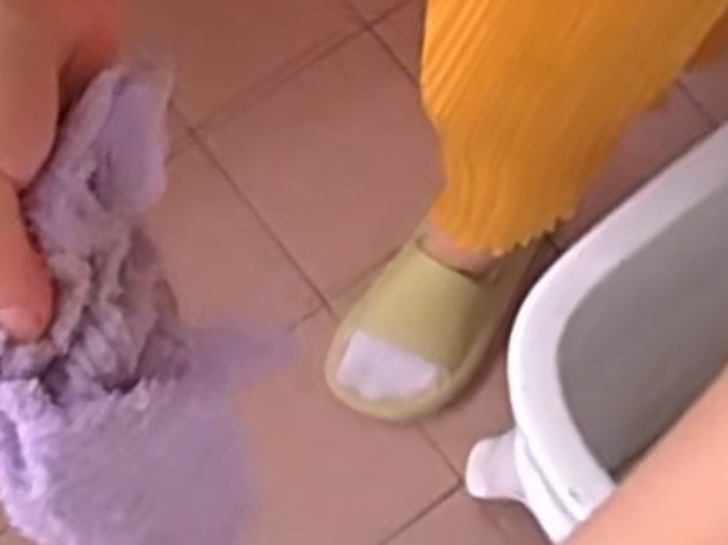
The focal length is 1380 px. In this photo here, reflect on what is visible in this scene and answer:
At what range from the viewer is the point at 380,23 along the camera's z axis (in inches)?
52.53

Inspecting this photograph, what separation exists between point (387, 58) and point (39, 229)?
98.5 centimetres

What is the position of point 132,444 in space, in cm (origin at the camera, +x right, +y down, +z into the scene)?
(-6.4, 4.7, 37.9)

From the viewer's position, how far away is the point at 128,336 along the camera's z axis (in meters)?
0.386

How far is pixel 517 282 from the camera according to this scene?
4.134ft

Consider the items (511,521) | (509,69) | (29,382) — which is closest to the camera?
(29,382)

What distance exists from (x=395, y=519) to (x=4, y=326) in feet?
2.694

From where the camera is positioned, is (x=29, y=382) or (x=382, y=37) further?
(x=382, y=37)

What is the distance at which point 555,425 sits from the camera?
0.762m

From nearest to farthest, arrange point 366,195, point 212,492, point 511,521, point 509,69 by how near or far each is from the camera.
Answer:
1. point 212,492
2. point 509,69
3. point 511,521
4. point 366,195

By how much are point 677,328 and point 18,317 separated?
2.251 ft

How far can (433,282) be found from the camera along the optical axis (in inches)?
46.01

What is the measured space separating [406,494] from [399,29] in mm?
452

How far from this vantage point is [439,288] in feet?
3.839

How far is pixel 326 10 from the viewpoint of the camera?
1335 mm

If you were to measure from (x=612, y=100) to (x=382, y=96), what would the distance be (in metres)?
0.544

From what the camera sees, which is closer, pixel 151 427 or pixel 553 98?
pixel 151 427

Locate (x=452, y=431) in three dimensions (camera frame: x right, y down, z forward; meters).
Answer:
(0.076, 0.136, 1.186)

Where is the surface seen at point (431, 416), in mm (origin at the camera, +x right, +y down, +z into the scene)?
(58, 123, 1190)

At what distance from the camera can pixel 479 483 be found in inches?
44.86

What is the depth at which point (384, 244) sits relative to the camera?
1.249 metres

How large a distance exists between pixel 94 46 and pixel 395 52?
3.182 ft
